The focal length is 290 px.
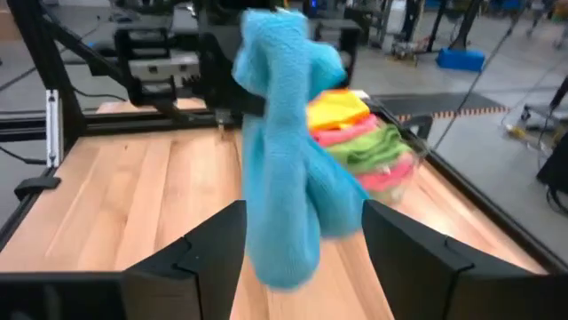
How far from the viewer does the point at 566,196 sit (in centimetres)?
203.8

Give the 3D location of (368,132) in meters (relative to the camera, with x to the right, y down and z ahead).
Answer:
(0.142, -0.049, 0.475)

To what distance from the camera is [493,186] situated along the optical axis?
83.05 inches

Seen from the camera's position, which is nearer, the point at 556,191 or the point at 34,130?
the point at 34,130

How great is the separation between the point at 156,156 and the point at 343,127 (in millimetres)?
375

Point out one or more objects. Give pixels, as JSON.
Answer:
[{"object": "towel", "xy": [282, 151]}]

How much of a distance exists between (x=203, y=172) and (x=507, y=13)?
7.877 metres

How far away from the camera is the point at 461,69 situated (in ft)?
14.347

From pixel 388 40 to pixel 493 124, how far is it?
2.694 m

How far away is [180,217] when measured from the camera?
1.473 feet

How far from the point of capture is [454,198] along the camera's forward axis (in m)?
0.519

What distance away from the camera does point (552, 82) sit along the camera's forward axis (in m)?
4.042

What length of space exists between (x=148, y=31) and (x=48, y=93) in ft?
1.697

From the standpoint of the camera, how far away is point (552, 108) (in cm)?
302.2

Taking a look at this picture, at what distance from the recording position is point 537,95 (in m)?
3.601

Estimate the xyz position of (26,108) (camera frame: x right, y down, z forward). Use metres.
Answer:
(-2.420, -0.512, 2.677)

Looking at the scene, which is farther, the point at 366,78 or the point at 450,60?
the point at 450,60

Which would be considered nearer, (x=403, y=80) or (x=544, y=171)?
(x=544, y=171)
